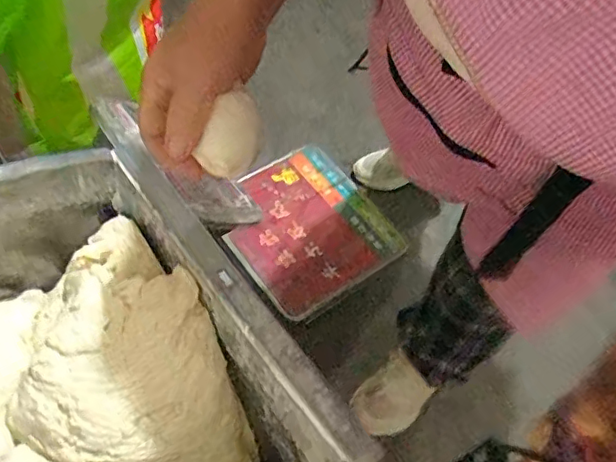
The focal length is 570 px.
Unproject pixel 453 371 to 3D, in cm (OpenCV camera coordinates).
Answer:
(21.9, 21.1, 85.8)

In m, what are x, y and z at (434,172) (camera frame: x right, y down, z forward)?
(0.146, -0.068, 0.658)

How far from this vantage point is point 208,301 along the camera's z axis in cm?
52.1

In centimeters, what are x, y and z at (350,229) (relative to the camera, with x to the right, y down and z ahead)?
(8.5, -0.3, 114.4)

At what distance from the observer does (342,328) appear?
3.802 feet

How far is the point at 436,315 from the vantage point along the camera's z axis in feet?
2.372

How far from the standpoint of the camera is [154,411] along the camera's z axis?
1.593 feet

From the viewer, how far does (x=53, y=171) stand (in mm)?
548

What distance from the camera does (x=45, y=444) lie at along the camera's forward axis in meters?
0.474

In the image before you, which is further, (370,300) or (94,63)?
(370,300)

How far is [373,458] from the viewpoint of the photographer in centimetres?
44.2

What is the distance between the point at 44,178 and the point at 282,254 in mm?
591

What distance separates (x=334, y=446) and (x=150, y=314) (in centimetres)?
19.1

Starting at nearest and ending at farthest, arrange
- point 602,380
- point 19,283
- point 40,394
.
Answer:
point 602,380
point 40,394
point 19,283

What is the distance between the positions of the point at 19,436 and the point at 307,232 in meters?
0.707

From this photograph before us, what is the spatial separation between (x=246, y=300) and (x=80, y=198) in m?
0.227

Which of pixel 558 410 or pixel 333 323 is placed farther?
pixel 333 323

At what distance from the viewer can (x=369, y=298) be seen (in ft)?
3.879

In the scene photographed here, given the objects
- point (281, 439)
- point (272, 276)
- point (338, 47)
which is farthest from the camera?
point (338, 47)

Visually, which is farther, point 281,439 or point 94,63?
point 94,63

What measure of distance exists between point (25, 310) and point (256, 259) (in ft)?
1.752

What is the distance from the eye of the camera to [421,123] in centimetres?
62.7

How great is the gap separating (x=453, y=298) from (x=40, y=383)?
444mm
